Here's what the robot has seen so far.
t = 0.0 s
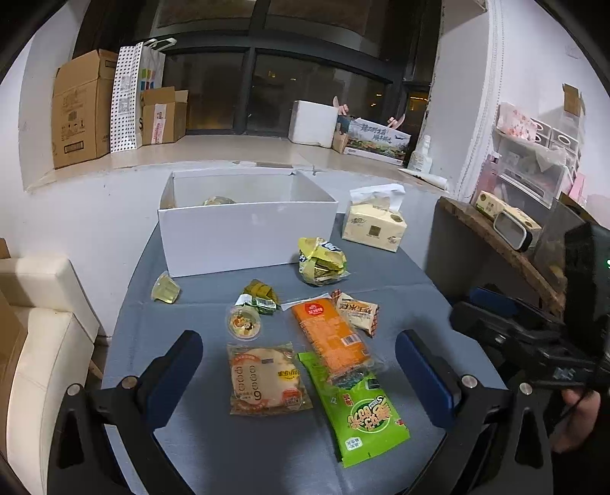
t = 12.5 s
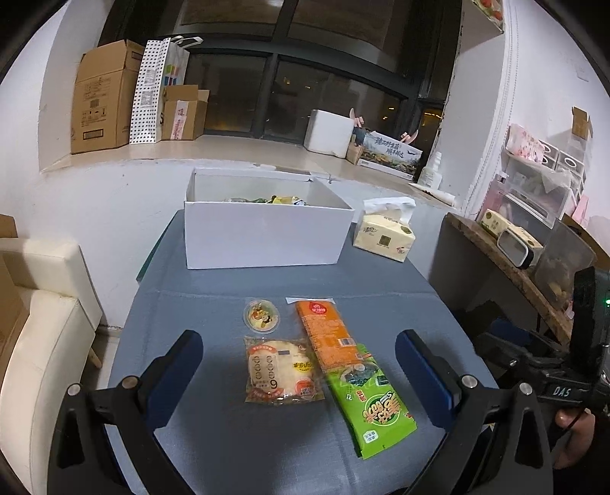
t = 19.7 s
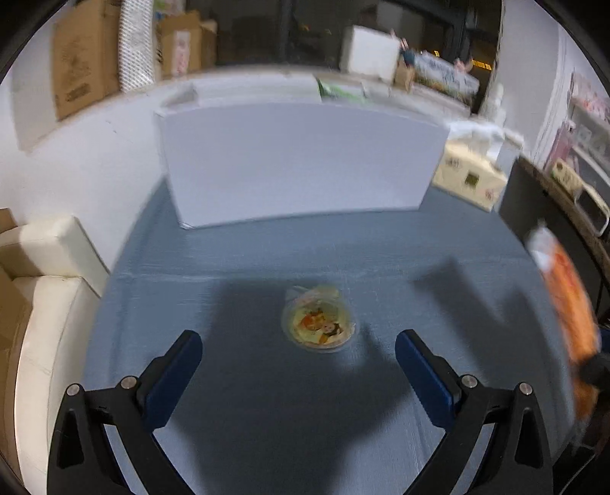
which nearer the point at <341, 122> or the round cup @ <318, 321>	The round cup @ <318, 321>.
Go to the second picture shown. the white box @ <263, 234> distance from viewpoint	36.8 centimeters.
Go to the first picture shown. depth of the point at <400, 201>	48.9 centimeters.
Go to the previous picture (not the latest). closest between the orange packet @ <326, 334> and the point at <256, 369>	The point at <256, 369>.
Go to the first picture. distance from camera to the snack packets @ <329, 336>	27.5 centimeters.
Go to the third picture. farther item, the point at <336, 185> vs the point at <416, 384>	The point at <336, 185>.
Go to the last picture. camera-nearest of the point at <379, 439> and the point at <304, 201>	The point at <379, 439>.
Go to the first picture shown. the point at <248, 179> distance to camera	49.3 centimeters.
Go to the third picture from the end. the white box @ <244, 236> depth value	34.9 centimeters.
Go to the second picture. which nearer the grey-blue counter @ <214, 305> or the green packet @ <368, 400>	The green packet.
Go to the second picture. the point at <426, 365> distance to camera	7.7 centimeters.
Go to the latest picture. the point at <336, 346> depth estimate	15.2 centimeters.
